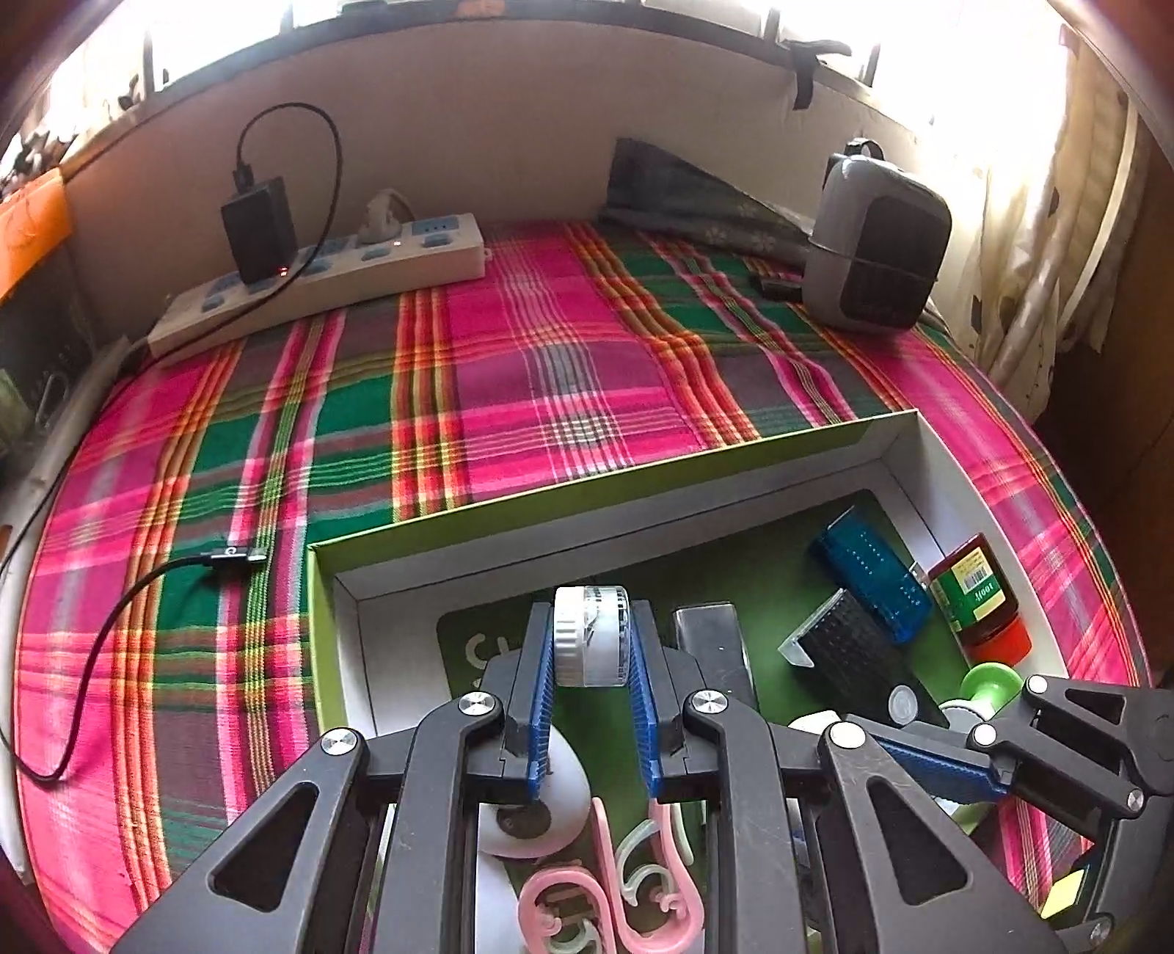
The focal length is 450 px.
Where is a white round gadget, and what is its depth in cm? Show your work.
Position in the image: (593, 617)
Opposite edges: (593, 585), (593, 686)
Size in pixels = 686 - 585 = 101 px
True size ≈ 2.7 cm
Distance from the camera = focal length · true size / size in pixels = 450 · 2.7 / 101 = 12.0 cm
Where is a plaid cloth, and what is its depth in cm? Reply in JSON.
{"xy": [593, 352], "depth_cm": 21.7}
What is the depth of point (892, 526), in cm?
16.9
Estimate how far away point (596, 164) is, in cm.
31.1
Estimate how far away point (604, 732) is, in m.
0.12
